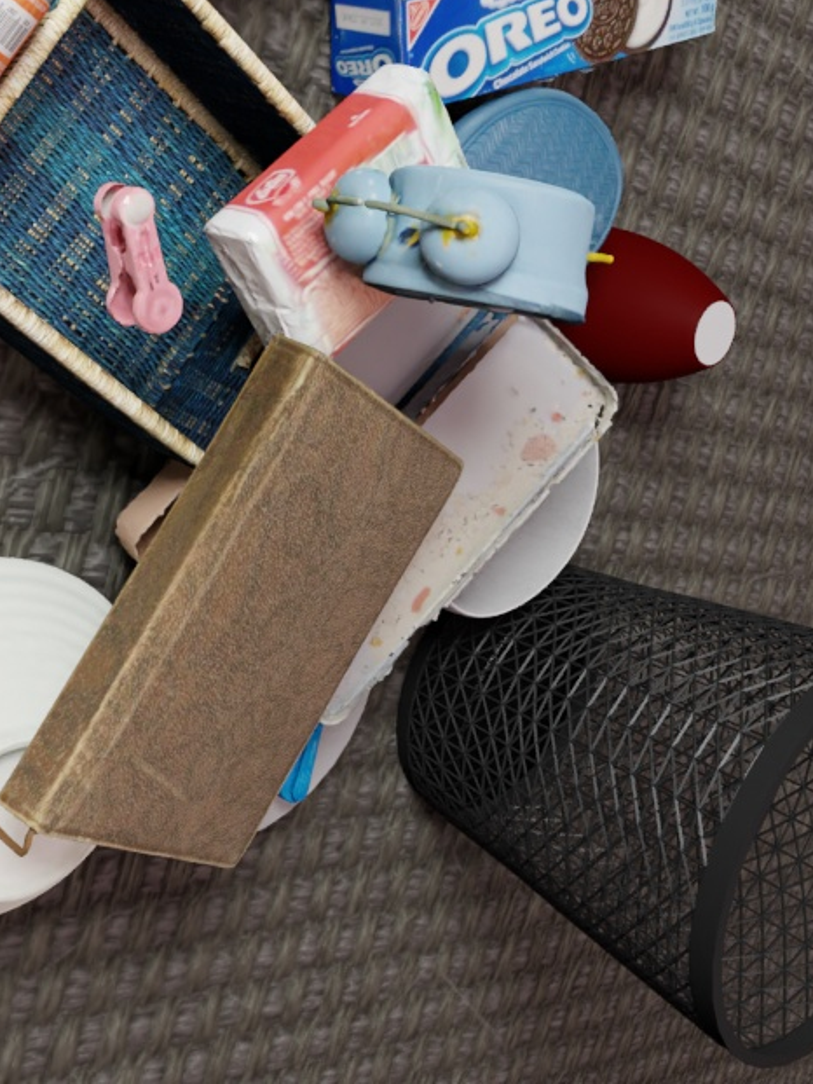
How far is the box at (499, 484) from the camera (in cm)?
74.6
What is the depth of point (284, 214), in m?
0.641
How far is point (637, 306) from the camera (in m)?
0.855
